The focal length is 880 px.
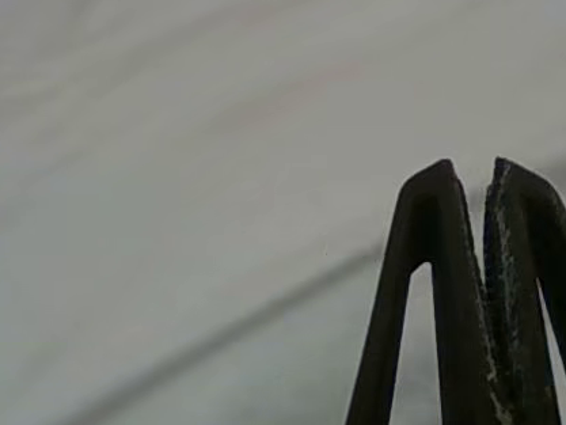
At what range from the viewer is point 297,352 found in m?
0.391

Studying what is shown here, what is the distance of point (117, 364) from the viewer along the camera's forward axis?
0.413m

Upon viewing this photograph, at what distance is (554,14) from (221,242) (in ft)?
0.761

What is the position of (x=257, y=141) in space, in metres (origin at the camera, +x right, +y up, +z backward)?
(-0.013, 0.040, -0.503)

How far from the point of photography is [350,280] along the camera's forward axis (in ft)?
1.326

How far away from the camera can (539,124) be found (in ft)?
1.416

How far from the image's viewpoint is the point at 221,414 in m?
0.387

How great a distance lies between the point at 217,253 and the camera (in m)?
0.440

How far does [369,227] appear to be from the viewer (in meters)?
0.416

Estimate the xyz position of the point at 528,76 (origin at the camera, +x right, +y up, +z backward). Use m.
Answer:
(0.133, 0.073, -0.460)

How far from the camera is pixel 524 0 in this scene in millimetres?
513

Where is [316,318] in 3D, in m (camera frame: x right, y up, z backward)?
(0.016, -0.048, -0.397)

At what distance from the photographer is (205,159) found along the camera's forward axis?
0.509 metres
